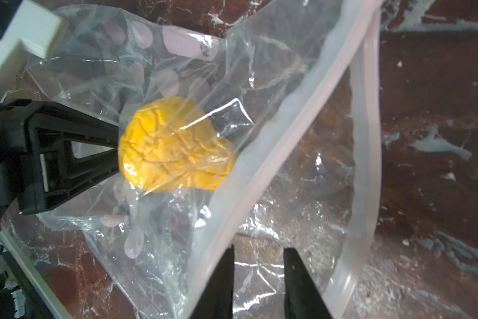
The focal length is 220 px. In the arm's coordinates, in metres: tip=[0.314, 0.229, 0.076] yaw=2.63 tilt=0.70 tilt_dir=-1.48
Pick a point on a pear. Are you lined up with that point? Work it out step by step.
Pear: at (174, 145)
Spot straight below the gripper: (298, 221)
Gap right in the picture: about -0.068 m
Gap up in the picture: about 0.048 m
Picture right, in the arm's axes = (cos(yaw), sin(yaw)) = (cos(2.63), sin(2.63)) = (-0.872, 0.490)
Picture up, in the arm's axes = (-sin(yaw), cos(yaw)) = (-0.490, -0.872)
Move = gap right * picture right + gap up * picture up = -0.068 * (-0.872, 0.490) + 0.048 * (-0.490, -0.872) = (0.036, -0.075) m
Goal = tip + move = (0.314, 0.229) + (0.036, -0.075) = (0.350, 0.154) m
Length of the move = sqrt(0.036^2 + (-0.075)^2) = 0.083 m
Lined up (within 0.02 m)? 0.083 >= 0.02, so no
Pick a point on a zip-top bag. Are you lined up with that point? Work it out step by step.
Zip-top bag: at (272, 54)
Spot straight below the gripper: (298, 221)
Gap right in the picture: about -0.018 m
Gap up in the picture: about 0.115 m
Picture right, in the arm's axes = (cos(yaw), sin(yaw)) = (cos(2.63), sin(2.63)) = (-0.872, 0.490)
Picture up, in the arm's axes = (-sin(yaw), cos(yaw)) = (-0.490, -0.872)
Move = gap right * picture right + gap up * picture up = -0.018 * (-0.872, 0.490) + 0.115 * (-0.490, -0.872) = (-0.041, -0.109) m
Goal = tip + move = (0.314, 0.229) + (-0.041, -0.109) = (0.273, 0.120) m
Length of the move = sqrt((-0.041)^2 + (-0.109)^2) = 0.116 m
Lined up (within 0.02 m)? 0.116 >= 0.02, so no
